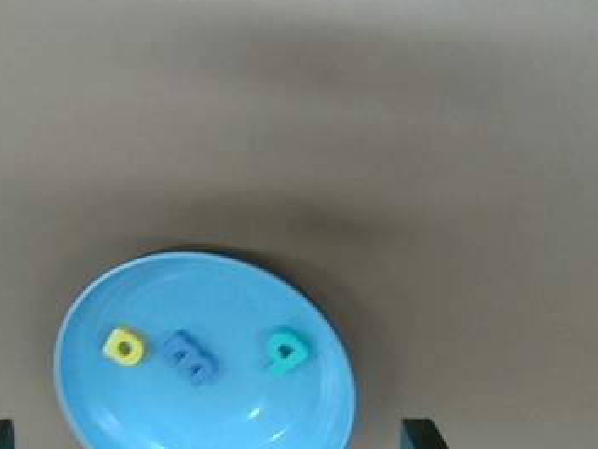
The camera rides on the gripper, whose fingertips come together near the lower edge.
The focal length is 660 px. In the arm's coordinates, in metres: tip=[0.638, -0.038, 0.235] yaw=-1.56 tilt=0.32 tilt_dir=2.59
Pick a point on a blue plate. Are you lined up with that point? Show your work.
Blue plate: at (205, 385)
Where the gripper would land: (303, 146)
Error right in the picture ≈ -0.064 m
Error up in the picture ≈ -0.168 m
Picture right, in the arm's axes = (cos(yaw), sin(yaw)) = (cos(-1.56), sin(-1.56)) = (0.011, -1.000)
Picture up, in the arm's axes = (-sin(yaw), cos(yaw)) = (1.000, 0.011)
Move = error right × picture right + error up × picture up = -0.064 × (0.011, -1.000) + (-0.168) × (1.000, 0.011) = (-0.169, 0.062) m
Goal = tip + move = (0.638, -0.038) + (-0.169, 0.062) = (0.469, 0.024) m
Length of the move = √((-0.169)² + 0.062²) = 0.180 m
Lined up (within 0.02 m)? 0.180 ≥ 0.02, so no
